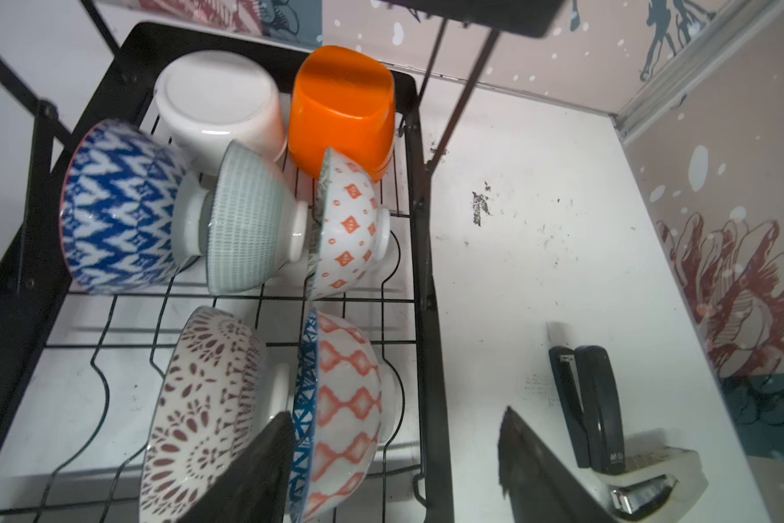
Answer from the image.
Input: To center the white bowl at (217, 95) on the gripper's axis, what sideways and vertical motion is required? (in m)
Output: left by 0.155 m, up by 0.090 m
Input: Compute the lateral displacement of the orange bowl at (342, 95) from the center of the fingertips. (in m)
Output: left by 0.044 m
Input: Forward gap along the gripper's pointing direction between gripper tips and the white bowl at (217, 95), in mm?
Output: 231 mm
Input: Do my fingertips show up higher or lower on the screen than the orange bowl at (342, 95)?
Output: lower
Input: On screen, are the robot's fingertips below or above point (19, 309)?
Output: below
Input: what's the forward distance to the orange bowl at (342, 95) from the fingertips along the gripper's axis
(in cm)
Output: 22.8 cm
